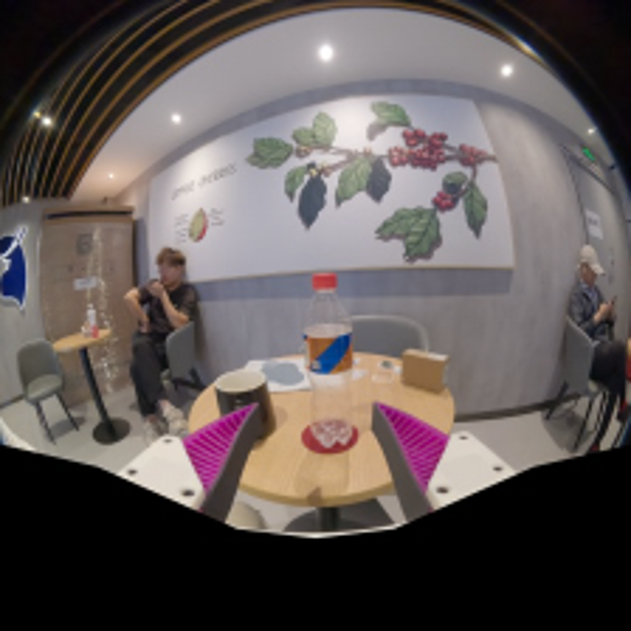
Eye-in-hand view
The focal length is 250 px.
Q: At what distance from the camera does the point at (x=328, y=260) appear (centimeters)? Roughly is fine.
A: 143 cm
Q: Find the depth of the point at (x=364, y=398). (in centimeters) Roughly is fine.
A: 49 cm
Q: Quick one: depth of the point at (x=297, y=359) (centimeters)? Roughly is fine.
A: 75 cm
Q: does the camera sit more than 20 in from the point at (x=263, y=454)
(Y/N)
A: N
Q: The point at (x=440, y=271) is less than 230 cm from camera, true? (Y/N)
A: Y
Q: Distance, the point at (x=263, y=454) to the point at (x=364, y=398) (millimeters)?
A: 247 mm
